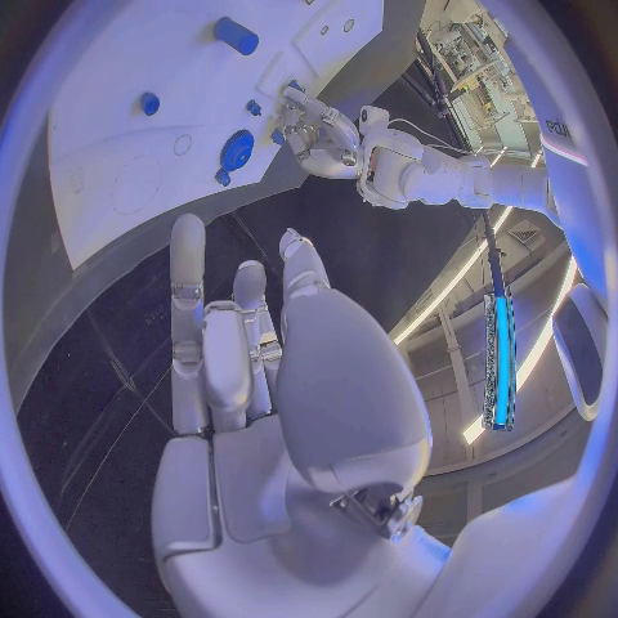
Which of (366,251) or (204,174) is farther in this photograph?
(366,251)

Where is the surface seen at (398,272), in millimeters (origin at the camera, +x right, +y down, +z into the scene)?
(688, -212, 1141)

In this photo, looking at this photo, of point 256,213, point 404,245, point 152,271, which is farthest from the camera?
point 404,245

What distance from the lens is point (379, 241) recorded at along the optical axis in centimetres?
107.9

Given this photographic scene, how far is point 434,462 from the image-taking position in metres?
1.59

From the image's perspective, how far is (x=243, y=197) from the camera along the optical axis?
15.28 inches

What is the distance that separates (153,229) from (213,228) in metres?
0.63

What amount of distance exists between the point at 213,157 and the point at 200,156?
2.7cm

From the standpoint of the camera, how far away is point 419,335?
274.1 centimetres

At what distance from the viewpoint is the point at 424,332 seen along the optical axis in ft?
8.87

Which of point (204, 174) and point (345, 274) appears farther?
point (345, 274)

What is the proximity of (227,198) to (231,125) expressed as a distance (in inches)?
6.52

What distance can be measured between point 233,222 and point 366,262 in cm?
85.6

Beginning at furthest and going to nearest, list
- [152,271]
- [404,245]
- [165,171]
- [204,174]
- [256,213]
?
[404,245]
[256,213]
[152,271]
[204,174]
[165,171]

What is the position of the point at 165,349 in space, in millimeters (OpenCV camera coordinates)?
(-549, 130, 552)

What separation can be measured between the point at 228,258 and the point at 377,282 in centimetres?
97.6

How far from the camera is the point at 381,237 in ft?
3.51

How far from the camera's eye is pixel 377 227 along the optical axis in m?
1.04

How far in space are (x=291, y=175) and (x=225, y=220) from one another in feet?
1.43

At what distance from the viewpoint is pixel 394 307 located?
1221 millimetres

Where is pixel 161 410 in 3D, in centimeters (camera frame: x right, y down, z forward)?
(-54.0, 30.9, 48.3)

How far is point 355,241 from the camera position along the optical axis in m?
1.08
